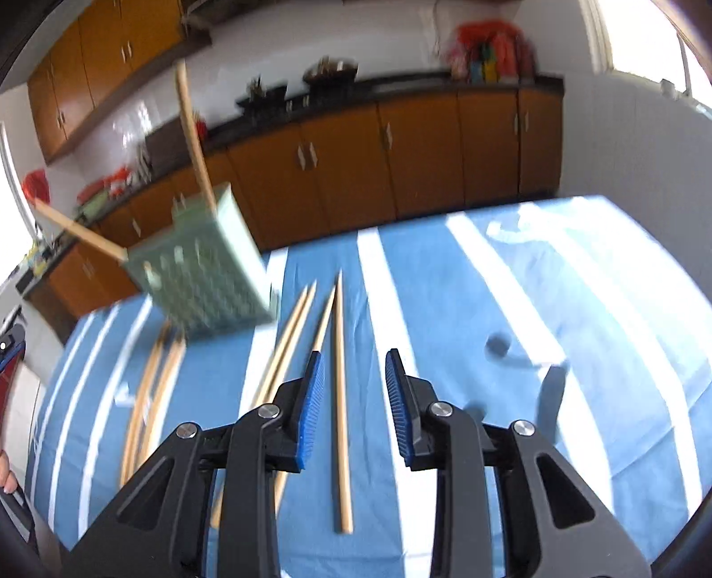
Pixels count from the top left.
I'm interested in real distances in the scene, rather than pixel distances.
Length of the straight line joining point (x=337, y=470) and point (x=244, y=469)? A rough figure will do. Reply in plain English.
The distance from point (x=337, y=470) to point (x=244, y=469) is 148 mm.
Compute the depth of point (x=375, y=100) in camera coordinates. A rough figure will do. Reply in plain English.
The z-distance from the camera to point (x=375, y=100) is 1078 mm.
Estimate the distance from the camera to point (x=412, y=388). A rough figure will do. Reply in plain English.
Judging by eye, point (x=412, y=388) is 90 mm from the camera.
Roughly how far is point (x=375, y=100) from point (x=549, y=385) in the actual scene? A rough figure will do. Reply in plain English.
The Euclidean distance from point (x=375, y=100) to point (x=549, y=385) measures 1323 mm.
Depth of point (x=549, y=385) from the viewer? A rough figure will do. Reply in plain English.
The camera depth at point (x=549, y=385) is 177 mm.
Point (x=244, y=469) — depth? A rough figure will do. Reply in plain English.
The distance from the camera to point (x=244, y=469) comes out to 53 mm.
How far does the camera sit from point (x=422, y=446)? A rough figure will do. Reply in plain English.
The camera depth at point (x=422, y=446) is 67 mm.
